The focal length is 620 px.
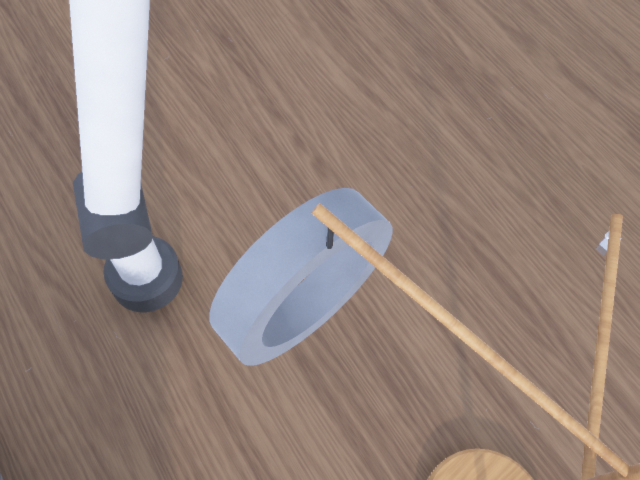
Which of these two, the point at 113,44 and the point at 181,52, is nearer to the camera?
the point at 113,44

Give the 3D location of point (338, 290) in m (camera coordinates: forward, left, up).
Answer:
(0.353, -0.011, -0.029)

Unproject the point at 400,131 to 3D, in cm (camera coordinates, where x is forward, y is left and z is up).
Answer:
(69.9, -9.1, 12.3)

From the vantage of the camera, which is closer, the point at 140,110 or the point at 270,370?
the point at 140,110

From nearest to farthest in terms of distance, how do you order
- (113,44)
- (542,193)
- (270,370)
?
(113,44)
(270,370)
(542,193)

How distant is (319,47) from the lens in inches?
29.73

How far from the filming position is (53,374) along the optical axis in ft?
1.821

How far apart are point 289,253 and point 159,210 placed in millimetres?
400

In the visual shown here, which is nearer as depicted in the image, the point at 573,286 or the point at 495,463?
the point at 495,463

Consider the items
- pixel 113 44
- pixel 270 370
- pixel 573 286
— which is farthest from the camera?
pixel 573 286

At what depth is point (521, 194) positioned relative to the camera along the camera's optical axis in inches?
26.16

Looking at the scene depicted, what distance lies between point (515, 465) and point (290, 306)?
290mm

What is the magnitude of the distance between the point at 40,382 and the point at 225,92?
14.56 inches

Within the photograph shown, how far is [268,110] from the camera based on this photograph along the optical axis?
0.706m

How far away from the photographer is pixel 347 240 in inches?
9.96

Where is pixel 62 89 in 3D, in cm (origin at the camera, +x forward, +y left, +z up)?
(71.0, 29.7, 17.4)

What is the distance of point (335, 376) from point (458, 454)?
125 millimetres

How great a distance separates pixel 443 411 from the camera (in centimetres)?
55.2

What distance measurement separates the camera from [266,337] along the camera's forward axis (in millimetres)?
328

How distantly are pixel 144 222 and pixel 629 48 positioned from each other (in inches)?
25.46

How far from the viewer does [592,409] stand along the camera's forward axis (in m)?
0.339

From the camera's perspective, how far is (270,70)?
73.5 cm

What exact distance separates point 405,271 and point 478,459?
18.8cm
